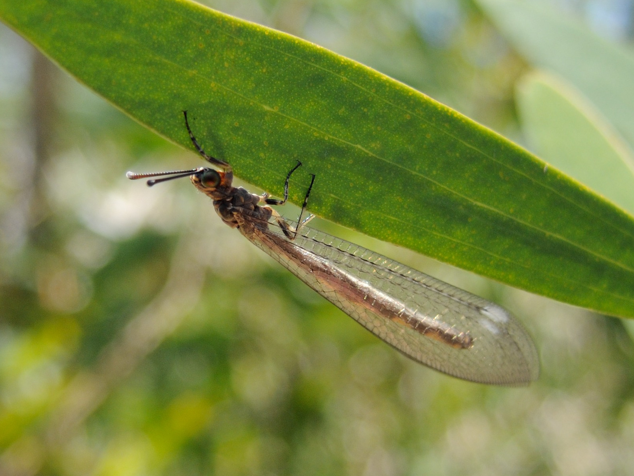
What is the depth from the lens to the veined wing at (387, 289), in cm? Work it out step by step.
Edges: (237, 228), (536, 357)
Physical size across the line of sight ≈ 3.2 cm
Apparent size = √((536 - 237)² + (357 - 228)²) = 326 px
Focal length ≈ 510 px
Distance = focal length · physical size / apparent size = 510 · 3.2 / 326 = 5.0 cm
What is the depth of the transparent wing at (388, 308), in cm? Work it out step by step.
Edges: (238, 228), (538, 358)
Physical size across the line of sight ≈ 3.3 cm
Apparent size = √((538 - 238)² + (358 - 228)²) = 327 px
Distance = focal length · physical size / apparent size = 510 · 3.3 / 327 = 5.1 cm
